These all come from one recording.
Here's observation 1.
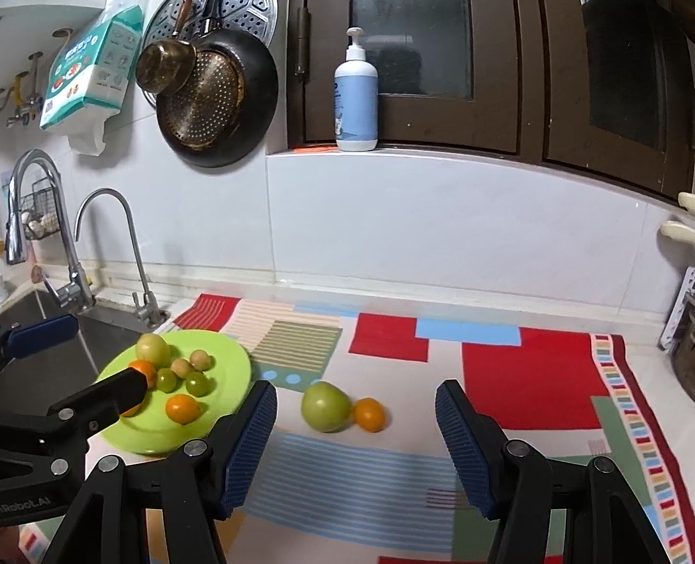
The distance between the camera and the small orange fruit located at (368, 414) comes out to 29 cm.
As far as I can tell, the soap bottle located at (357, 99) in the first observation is 38 cm from the camera.
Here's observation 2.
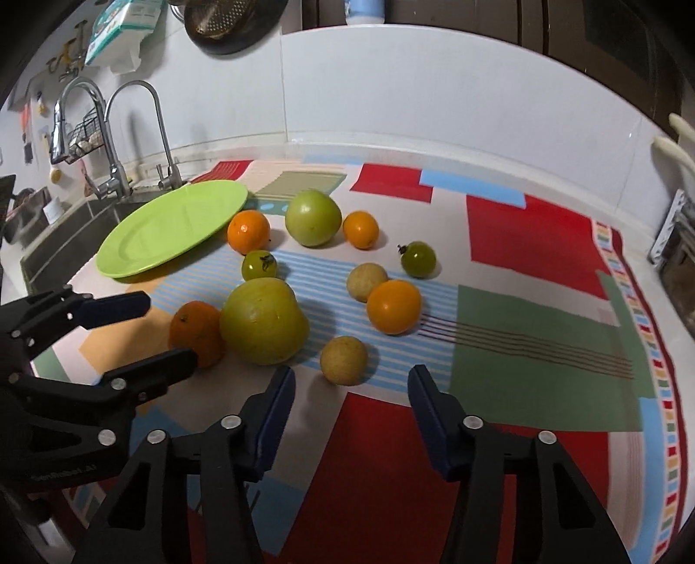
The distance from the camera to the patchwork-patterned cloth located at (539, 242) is 25 cm.
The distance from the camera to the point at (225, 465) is 5 cm.
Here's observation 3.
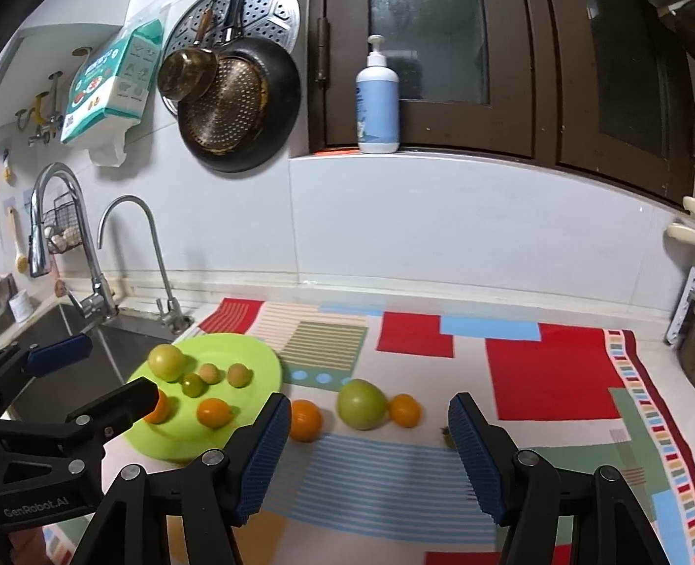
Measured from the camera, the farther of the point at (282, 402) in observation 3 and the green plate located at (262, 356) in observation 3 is the green plate located at (262, 356) in observation 3.
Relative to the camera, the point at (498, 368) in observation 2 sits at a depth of 15 cm.
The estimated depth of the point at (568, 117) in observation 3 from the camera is 34 cm.
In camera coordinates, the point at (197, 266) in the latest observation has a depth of 56 cm.
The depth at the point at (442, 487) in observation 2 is 10 cm.
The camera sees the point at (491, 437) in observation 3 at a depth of 8 cm.
